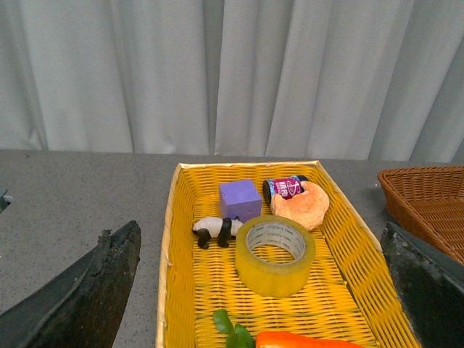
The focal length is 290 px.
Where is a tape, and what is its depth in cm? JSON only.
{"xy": [271, 279], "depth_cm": 36.3}
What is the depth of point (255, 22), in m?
0.548
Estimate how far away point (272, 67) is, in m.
0.608
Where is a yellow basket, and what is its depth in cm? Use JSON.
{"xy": [346, 301], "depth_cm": 38.1}
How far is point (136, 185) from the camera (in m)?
0.590
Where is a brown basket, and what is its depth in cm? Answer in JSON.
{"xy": [424, 197], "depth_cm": 58.3}
